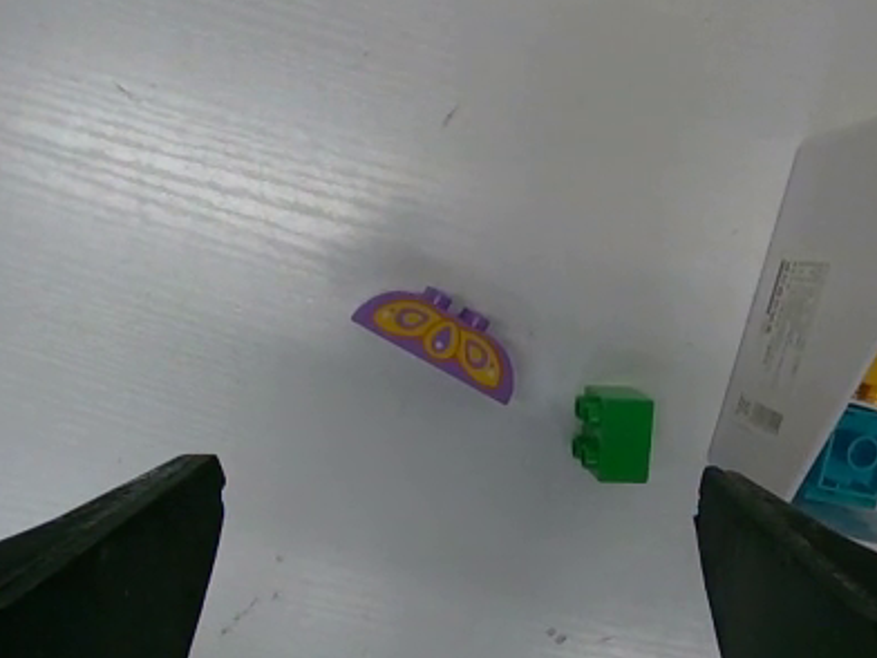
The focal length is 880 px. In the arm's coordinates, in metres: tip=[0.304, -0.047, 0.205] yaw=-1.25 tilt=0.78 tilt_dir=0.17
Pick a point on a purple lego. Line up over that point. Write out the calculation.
Purple lego: pixel (417, 321)
Spot straight below the gripper: (403, 370)
Gap right in the picture ≈ 0.004 m
Gap up in the picture ≈ 0.021 m
Picture right, in the arm's axes = (cos(yaw), sin(yaw)) = (cos(-1.25), sin(-1.25)) = (0.315, -0.949)
Picture up, in the arm's axes = (-sin(yaw), cos(yaw)) = (0.949, 0.315)
Move = gap right * picture right + gap up * picture up = 0.004 * (0.315, -0.949) + 0.021 * (0.949, 0.315) = (0.021, 0.003) m
Target = tip + move = (0.304, -0.047) + (0.021, 0.003) = (0.325, -0.044) m
Length of the move = sqrt(0.021^2 + 0.003^2) = 0.021 m
Already lined up (within 0.02 m)? 0.021 >= 0.02, so no
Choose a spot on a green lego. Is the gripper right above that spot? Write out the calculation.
Green lego: pixel (616, 415)
Spot straight below the gripper: (403, 370)
Gap right in the picture ≈ 0.077 m
Gap up in the picture ≈ -0.014 m
Picture right, in the arm's axes = (cos(yaw), sin(yaw)) = (cos(-1.25), sin(-1.25)) = (0.315, -0.949)
Picture up, in the arm's axes = (-sin(yaw), cos(yaw)) = (0.949, 0.315)
Move = gap right * picture right + gap up * picture up = 0.077 * (0.315, -0.949) + (-0.014) * (0.949, 0.315) = (0.011, -0.077) m
Target = tip + move = (0.304, -0.047) + (0.011, -0.077) = (0.315, -0.124) m
Length of the move = sqrt(0.011^2 + (-0.077)^2) = 0.078 m
Lined up (within 0.02 m)? 0.078 >= 0.02, so no
